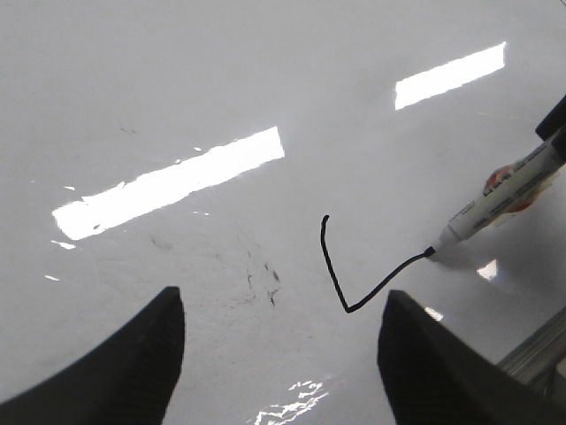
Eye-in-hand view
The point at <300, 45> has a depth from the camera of 32.7 cm.
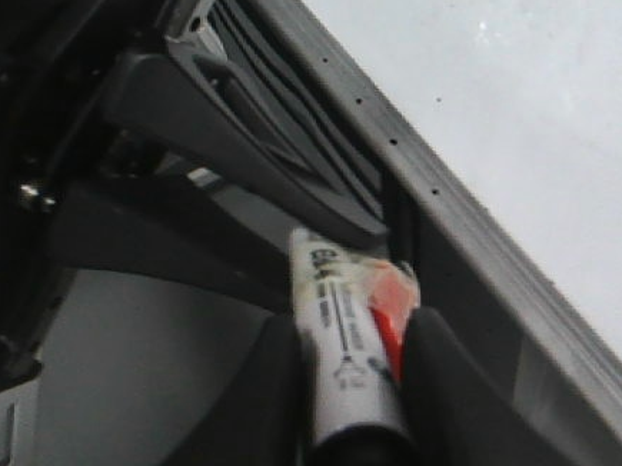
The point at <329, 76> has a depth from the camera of 33.0 cm.
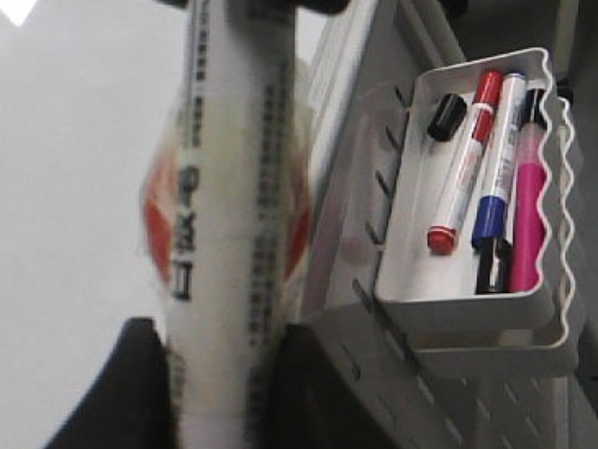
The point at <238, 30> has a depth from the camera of 10.3 cm.
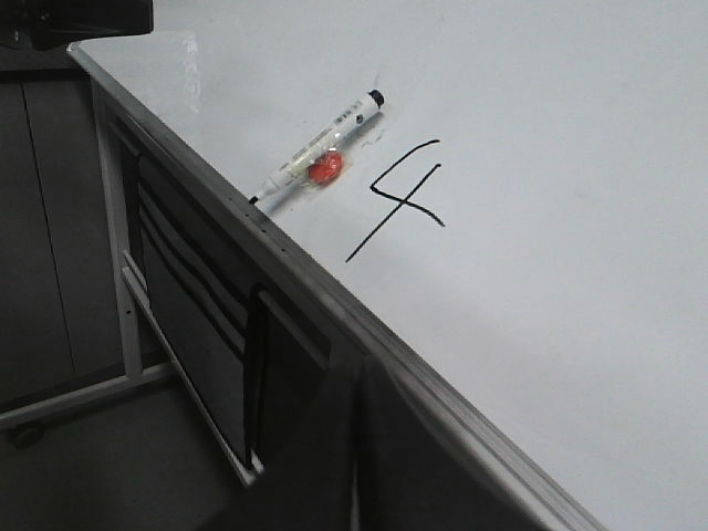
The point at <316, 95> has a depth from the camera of 48.3 cm.
